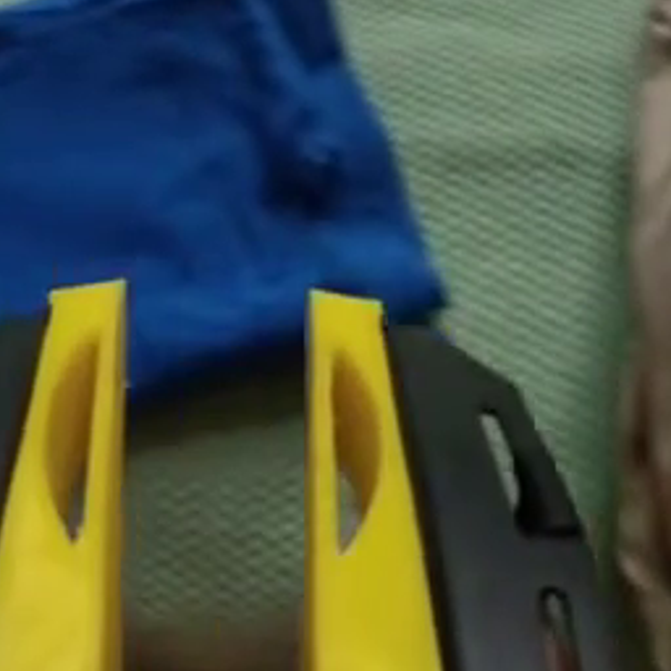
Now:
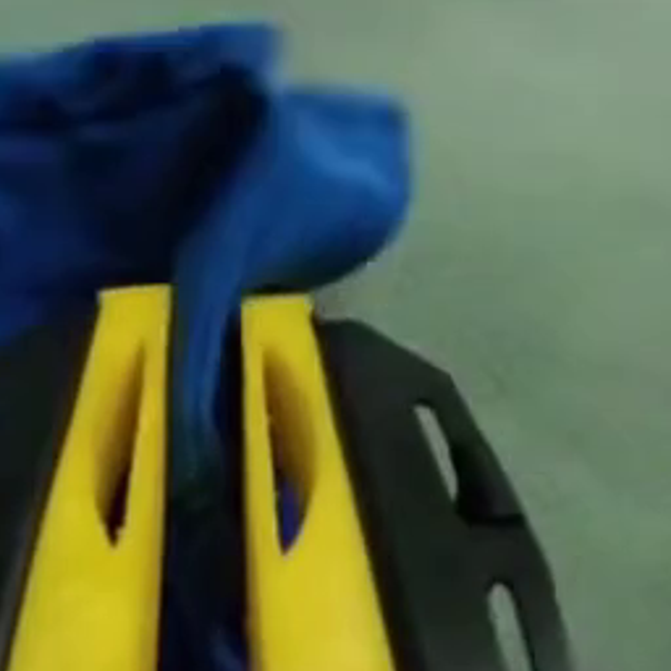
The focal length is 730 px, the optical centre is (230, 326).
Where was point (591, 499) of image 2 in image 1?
[493, 45]
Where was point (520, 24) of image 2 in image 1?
out of view
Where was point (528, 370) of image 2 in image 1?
out of view
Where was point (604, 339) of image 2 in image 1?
out of view
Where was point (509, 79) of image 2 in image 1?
out of view
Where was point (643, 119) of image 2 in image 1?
out of view
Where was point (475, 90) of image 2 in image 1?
out of view
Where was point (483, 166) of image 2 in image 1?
out of view
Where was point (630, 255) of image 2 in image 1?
out of view
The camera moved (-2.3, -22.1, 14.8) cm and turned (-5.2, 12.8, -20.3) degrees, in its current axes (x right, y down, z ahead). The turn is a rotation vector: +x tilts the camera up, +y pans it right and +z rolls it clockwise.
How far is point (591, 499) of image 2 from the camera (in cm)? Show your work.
Match in image 1: (493, 45)
Lens distortion: too large to triangulate
Estimated depth ≈ 26.6 cm
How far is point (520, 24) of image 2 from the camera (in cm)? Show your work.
Match in image 1: out of view, so can't triangulate
Estimated depth ≈ 30.8 cm
